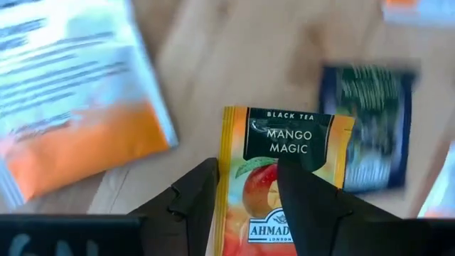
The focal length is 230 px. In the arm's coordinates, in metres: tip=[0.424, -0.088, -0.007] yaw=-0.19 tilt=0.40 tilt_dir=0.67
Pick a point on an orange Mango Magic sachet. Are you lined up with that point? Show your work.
Orange Mango Magic sachet: at (259, 192)
Spot straight below the gripper: (250, 169)
Gap right in the picture ≈ 0.002 m
Gap up in the picture ≈ -0.009 m
Picture right, in the arm's axes = (cos(yaw), sin(yaw)) = (cos(-0.19), sin(-0.19)) = (0.982, -0.189)
Picture up, in the arm's axes = (-sin(yaw), cos(yaw)) = (0.189, 0.982)
Move = gap right × picture right + gap up × picture up = 0.002 × (0.982, -0.189) + (-0.009) × (0.189, 0.982) = (0.000, -0.009) m
Target = tip + move = (0.424, -0.088) + (0.000, -0.009) = (0.424, -0.097) m
Length of the move = √(0.000² + (-0.009)²) = 0.009 m
Lined up (within 0.02 m)? 0.009 < 0.02, so yes
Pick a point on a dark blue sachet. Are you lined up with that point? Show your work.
Dark blue sachet: at (370, 128)
Spot straight below the gripper: (250, 169)
Gap right in the picture ≈ 0.051 m
Gap up in the picture ≈ 0.019 m
Picture right, in the arm's axes = (cos(yaw), sin(yaw)) = (cos(-0.19), sin(-0.19)) = (0.982, -0.189)
Picture up, in the arm's axes = (-sin(yaw), cos(yaw)) = (0.189, 0.982)
Move = gap right × picture right + gap up × picture up = 0.051 × (0.982, -0.189) + 0.019 × (0.189, 0.982) = (0.054, 0.009) m
Target = tip + move = (0.424, -0.088) + (0.054, 0.009) = (0.478, -0.079) m
Length of the move = √(0.054² + 0.009²) = 0.055 m
Lined up (within 0.02 m)? 0.055 ≥ 0.02, so no
